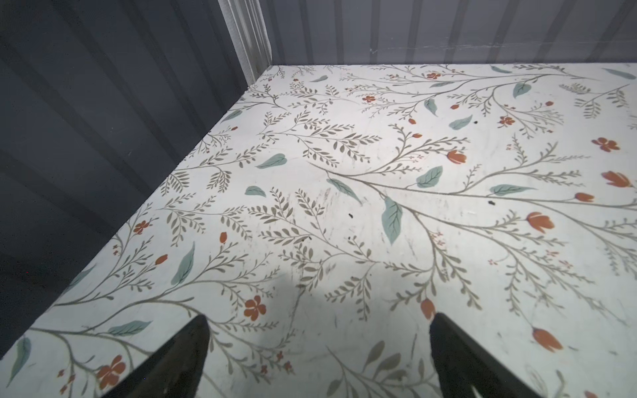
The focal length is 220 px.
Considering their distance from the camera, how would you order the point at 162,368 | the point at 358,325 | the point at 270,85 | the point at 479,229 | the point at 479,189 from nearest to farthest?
1. the point at 162,368
2. the point at 358,325
3. the point at 479,229
4. the point at 479,189
5. the point at 270,85

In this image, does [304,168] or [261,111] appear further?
[261,111]

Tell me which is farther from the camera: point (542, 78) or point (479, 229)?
point (542, 78)

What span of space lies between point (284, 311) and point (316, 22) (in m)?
0.401

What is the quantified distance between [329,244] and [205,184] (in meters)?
0.145

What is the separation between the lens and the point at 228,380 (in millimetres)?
123

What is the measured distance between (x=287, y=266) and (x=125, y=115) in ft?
0.804

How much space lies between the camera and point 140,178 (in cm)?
26.8

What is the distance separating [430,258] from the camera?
148 mm

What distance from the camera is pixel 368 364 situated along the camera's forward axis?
0.118 meters

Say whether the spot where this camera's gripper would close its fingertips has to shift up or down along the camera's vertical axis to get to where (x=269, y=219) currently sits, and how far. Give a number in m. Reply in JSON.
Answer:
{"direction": "up", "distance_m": 0.035}

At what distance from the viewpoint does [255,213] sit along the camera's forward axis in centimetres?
19.4

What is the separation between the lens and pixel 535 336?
0.115 m

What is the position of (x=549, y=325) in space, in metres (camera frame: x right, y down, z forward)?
(0.121, 0.062, 0.117)

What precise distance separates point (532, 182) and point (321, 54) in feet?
1.170

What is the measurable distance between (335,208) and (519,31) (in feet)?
1.145

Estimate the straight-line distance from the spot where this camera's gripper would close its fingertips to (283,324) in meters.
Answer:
0.051

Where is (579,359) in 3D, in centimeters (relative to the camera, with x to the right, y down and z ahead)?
(12.5, 7.2, 10.7)

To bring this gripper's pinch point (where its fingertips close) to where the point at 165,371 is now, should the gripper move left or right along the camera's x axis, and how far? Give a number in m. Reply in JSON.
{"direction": "left", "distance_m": 0.046}

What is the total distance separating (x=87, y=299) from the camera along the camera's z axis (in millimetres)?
167

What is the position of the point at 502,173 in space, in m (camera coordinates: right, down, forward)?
(0.151, -0.019, 0.184)

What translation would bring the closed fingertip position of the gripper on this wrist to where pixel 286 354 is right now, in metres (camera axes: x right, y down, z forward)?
(-0.018, 0.031, 0.032)

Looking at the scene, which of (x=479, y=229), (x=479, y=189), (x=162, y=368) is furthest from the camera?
(x=479, y=189)

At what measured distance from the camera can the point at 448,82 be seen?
0.276 m

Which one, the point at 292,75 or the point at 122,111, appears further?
the point at 292,75

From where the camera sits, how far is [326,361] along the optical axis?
12.2 cm

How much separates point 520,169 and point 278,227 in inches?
8.00
